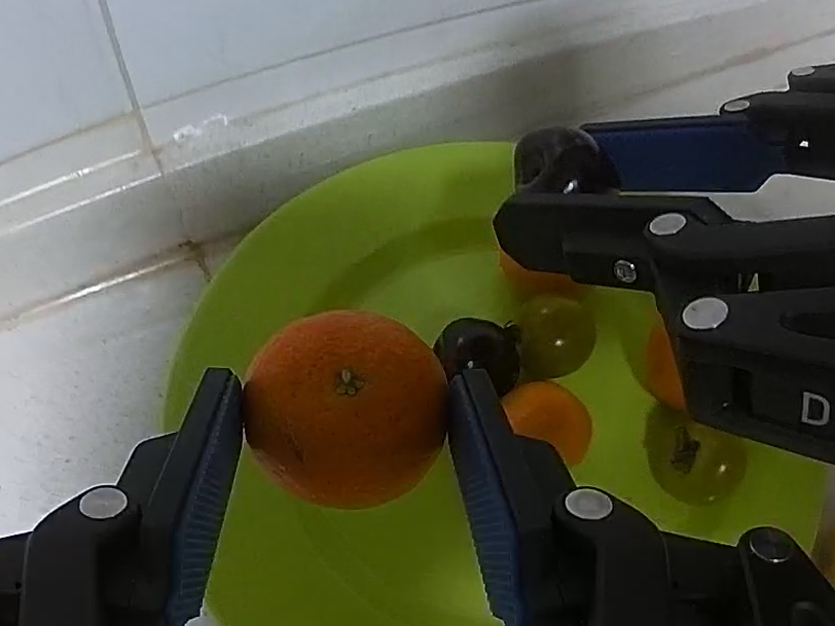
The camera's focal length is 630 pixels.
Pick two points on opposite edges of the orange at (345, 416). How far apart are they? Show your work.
Physical size ≈ 3.7 cm
Endpoints: (345, 310), (345, 508)
Size in the image = 508 − 310 = 198 px
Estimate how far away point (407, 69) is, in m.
0.242
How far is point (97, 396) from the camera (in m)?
0.208
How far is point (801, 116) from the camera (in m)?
0.109
